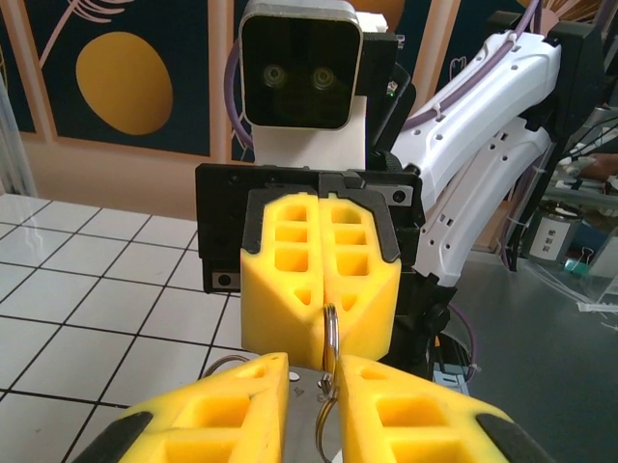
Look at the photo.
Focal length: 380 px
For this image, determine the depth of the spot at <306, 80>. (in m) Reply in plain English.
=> The range from the camera to the spot at <306, 80> is 0.139 m.
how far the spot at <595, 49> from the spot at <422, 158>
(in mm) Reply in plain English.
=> A string stretched from the spot at <595, 49> to the spot at <422, 158> would measure 187 mm.
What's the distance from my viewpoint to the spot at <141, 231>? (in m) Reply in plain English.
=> From where the picture was taken, the spot at <141, 231> is about 0.700 m away.
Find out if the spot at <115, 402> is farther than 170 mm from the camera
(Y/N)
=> Y
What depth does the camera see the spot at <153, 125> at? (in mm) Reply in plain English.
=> The distance from the camera to the spot at <153, 125> is 731 mm.
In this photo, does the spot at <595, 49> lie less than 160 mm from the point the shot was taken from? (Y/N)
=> N
